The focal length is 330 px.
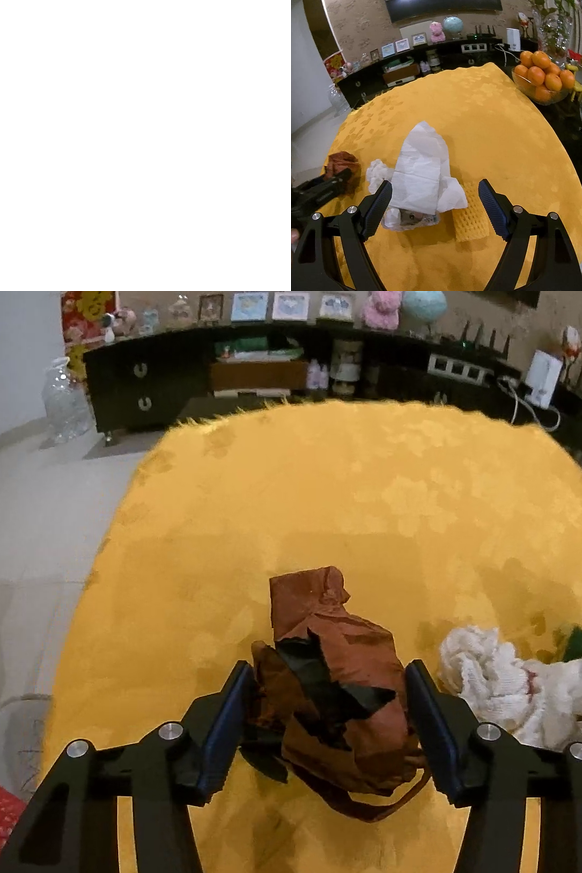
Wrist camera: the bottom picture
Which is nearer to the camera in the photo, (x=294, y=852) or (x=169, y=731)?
(x=169, y=731)

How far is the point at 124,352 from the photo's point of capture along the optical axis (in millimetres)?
876

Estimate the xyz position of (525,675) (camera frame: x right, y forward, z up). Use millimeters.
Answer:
(111, 124, -45)

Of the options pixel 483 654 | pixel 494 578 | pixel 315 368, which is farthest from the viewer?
pixel 315 368

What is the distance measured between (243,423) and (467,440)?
291 mm

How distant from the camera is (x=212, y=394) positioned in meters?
1.10

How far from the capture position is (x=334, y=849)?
10.7 cm

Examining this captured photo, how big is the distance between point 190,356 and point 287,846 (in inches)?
50.87

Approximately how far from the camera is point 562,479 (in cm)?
33.8

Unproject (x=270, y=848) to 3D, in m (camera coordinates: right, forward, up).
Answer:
(-0.012, 0.107, -0.112)

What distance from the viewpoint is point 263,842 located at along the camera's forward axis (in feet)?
0.36

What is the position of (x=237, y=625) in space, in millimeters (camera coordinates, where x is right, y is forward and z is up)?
(-30, 181, -24)

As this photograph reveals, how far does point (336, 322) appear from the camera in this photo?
894 mm

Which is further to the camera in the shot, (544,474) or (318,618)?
(544,474)

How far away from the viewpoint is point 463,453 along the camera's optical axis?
339 mm

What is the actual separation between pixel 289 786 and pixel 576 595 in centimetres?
26.1

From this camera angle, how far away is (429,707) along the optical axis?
82 mm

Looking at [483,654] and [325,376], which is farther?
[325,376]

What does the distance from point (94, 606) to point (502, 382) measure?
1.48 meters

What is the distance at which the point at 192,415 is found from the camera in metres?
0.39

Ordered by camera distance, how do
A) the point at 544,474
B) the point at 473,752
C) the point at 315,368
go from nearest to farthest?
the point at 473,752
the point at 544,474
the point at 315,368

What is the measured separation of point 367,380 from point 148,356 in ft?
2.71

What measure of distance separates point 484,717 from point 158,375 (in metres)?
1.32
